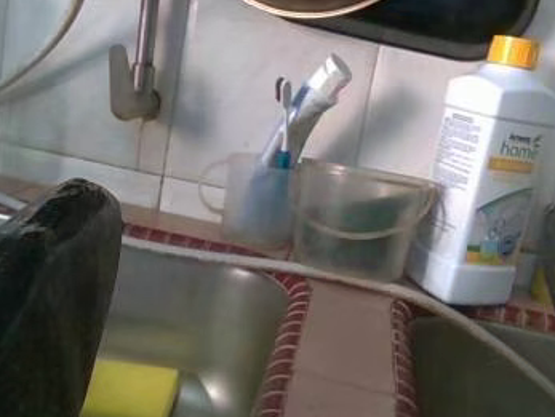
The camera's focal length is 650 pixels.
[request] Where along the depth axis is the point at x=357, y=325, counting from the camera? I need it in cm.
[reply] 48.5
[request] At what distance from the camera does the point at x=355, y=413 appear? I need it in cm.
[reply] 36.7
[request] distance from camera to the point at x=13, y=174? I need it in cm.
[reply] 70.0
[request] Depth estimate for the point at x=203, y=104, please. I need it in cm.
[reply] 65.6
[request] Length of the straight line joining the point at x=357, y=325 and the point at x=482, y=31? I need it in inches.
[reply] 11.3
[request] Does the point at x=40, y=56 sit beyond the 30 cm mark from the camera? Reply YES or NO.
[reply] YES
